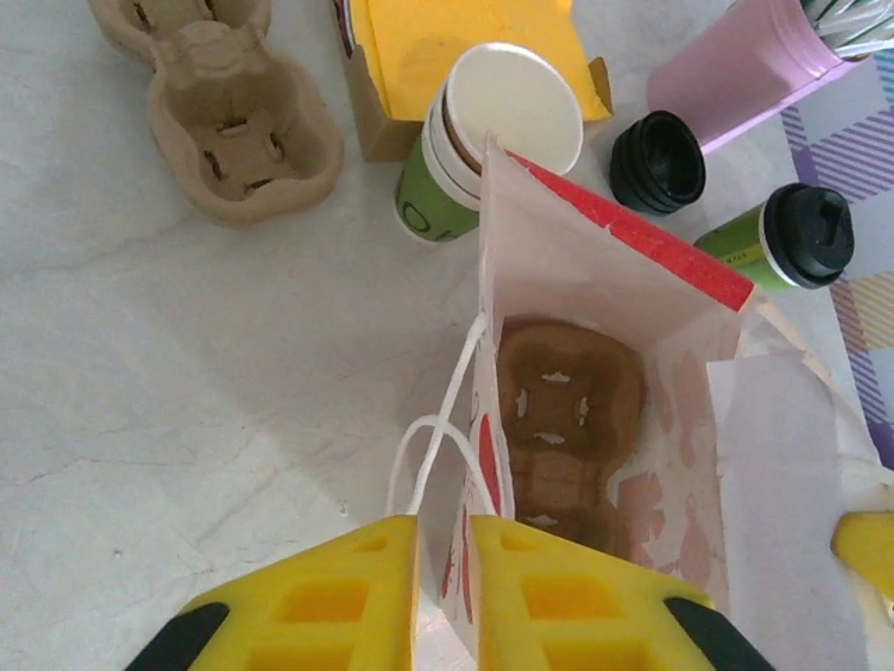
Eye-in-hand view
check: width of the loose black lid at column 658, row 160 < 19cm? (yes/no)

yes

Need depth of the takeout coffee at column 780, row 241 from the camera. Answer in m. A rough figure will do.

0.43m

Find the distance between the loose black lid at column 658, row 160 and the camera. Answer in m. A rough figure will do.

0.51m

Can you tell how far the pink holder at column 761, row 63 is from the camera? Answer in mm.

456mm

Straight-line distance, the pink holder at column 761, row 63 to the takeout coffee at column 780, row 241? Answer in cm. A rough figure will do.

15cm

